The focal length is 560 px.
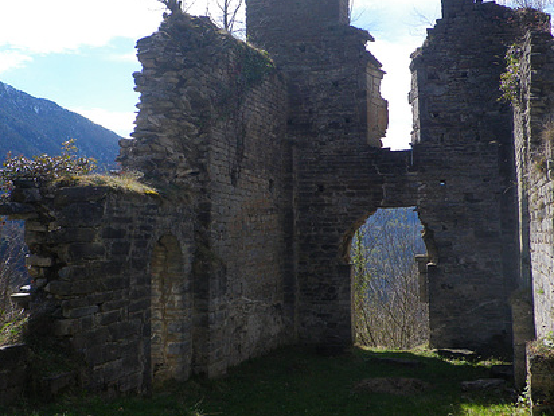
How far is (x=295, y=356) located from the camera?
42.1 feet

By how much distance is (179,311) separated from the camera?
9.89 metres

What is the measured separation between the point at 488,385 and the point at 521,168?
382 cm

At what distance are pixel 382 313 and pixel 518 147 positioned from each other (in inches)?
786

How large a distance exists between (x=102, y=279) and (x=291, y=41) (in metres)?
8.81

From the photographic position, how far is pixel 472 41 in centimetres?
1319

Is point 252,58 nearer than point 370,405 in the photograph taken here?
No

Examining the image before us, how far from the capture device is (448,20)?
525 inches

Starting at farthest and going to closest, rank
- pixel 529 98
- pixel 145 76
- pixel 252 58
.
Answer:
pixel 252 58 → pixel 145 76 → pixel 529 98

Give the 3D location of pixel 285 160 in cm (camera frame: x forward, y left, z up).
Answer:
(1404, -23, 118)

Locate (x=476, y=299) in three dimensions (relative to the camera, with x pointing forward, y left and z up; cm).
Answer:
(1292, -461, -210)

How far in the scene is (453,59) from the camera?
522 inches

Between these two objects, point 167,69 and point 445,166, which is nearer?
point 167,69

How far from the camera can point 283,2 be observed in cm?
1453

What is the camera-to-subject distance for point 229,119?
441 inches

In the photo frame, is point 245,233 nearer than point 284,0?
Yes

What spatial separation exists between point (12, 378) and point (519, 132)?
868 centimetres

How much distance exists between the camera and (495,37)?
43.0ft

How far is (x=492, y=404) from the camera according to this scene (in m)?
8.54

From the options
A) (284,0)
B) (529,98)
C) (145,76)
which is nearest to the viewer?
(529,98)

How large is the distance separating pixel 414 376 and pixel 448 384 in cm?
83

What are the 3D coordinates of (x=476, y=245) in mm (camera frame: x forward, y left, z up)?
(12944, -4640, -869)

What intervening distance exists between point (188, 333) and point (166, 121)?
3681 mm
